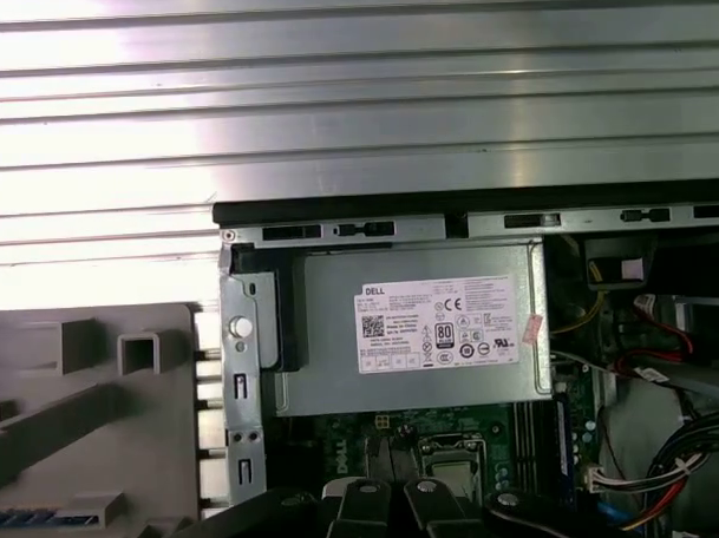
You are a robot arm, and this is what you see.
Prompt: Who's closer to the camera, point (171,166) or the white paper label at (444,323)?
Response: The white paper label at (444,323)

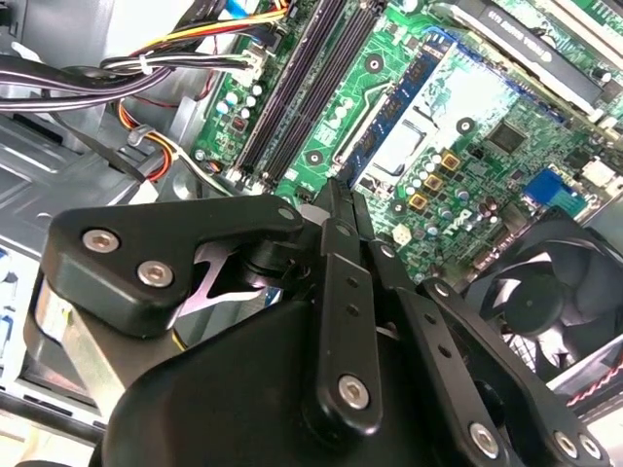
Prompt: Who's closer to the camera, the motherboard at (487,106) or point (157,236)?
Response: Point (157,236)

